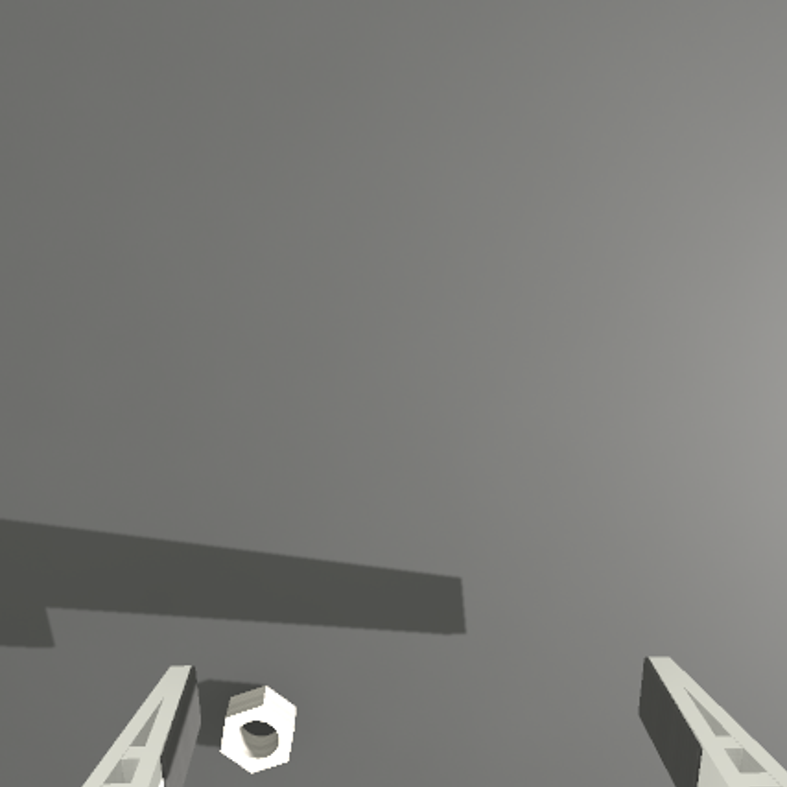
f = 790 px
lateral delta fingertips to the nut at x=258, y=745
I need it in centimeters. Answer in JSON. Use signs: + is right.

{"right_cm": -3.6}

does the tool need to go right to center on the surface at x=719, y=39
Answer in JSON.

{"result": true}

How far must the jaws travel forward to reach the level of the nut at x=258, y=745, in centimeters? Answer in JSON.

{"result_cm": 1.8}

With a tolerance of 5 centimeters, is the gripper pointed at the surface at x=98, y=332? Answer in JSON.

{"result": false}

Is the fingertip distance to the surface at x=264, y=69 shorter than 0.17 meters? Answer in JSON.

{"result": true}

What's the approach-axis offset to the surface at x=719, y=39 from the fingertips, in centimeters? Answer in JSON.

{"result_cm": 3.2}

